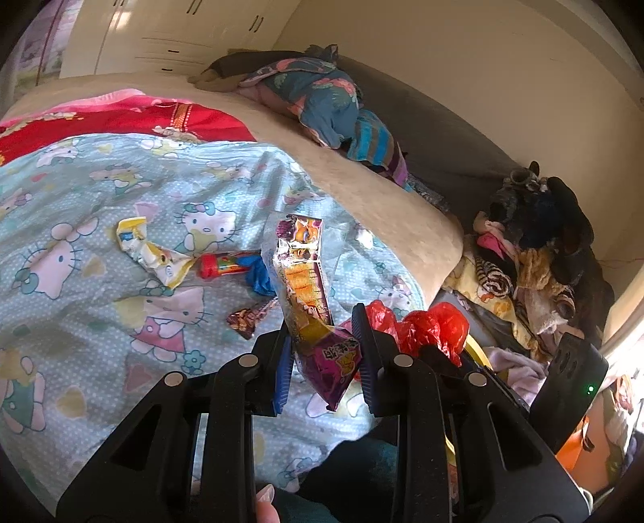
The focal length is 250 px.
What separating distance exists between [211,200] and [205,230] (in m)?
0.059

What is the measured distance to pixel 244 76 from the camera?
1.135 metres

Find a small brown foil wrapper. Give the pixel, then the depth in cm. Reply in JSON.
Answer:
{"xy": [250, 318], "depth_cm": 24.6}

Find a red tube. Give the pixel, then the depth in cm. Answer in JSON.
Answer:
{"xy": [225, 264], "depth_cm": 27.5}

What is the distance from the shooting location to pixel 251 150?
21.38 inches

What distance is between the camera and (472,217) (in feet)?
4.481

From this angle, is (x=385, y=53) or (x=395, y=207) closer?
(x=395, y=207)

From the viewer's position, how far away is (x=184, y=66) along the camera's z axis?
1662mm

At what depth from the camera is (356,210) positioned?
0.686 meters

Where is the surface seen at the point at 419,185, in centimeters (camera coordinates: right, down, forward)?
(58.7, -42.5, 137.5)

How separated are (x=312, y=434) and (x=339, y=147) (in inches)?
45.53

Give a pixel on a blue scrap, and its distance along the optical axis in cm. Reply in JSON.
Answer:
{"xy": [260, 277], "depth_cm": 27.5}

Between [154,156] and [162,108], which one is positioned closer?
[154,156]

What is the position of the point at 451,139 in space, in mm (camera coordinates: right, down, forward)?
(863, -774, 1355)

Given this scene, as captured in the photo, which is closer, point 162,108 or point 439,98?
point 162,108

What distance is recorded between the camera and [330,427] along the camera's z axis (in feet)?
0.701

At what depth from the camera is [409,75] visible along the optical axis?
152.8cm

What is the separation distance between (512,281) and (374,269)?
0.875 m

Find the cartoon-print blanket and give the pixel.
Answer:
[80,314]

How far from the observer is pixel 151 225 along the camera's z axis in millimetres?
261

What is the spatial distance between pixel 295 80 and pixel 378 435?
1.391 metres
